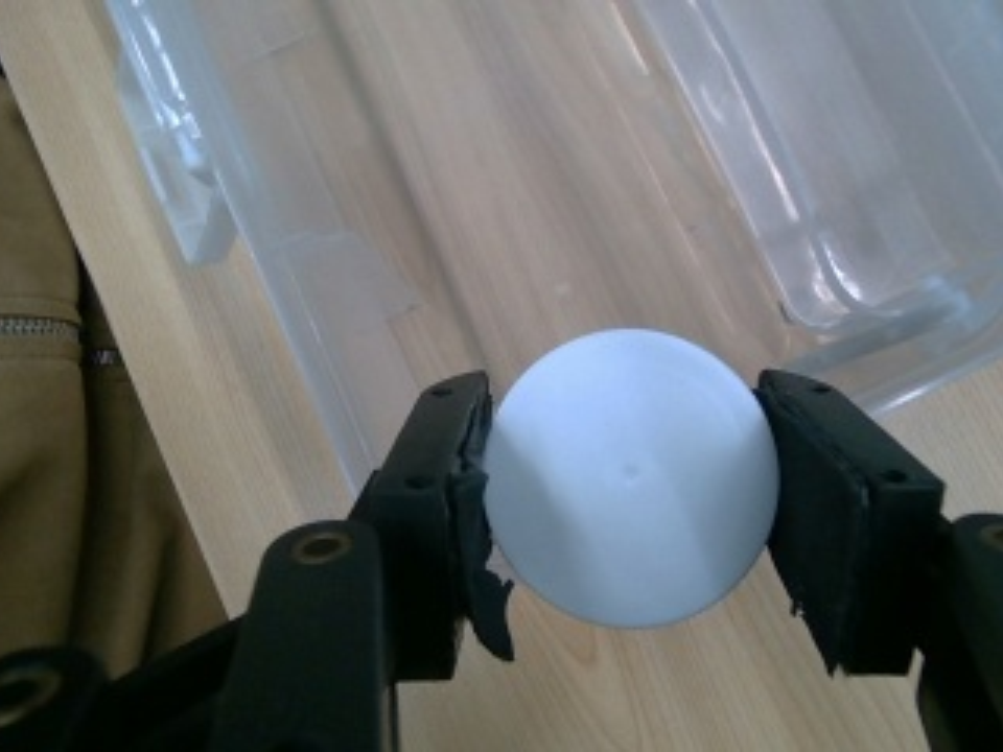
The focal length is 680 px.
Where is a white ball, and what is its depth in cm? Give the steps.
Location: (628, 452)
Opposite edges: (631, 330), (631, 625)
Span in pixels = 625 - 330 = 295 px
Actual span ≈ 3.8 cm
Distance from the camera = focal length * actual span / span in pixels = 680 * 3.8 / 295 = 8.8 cm
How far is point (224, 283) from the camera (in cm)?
26.9
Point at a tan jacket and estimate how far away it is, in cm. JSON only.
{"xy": [51, 556], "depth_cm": 23.9}
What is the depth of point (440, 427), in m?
0.088
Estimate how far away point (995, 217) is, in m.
0.273
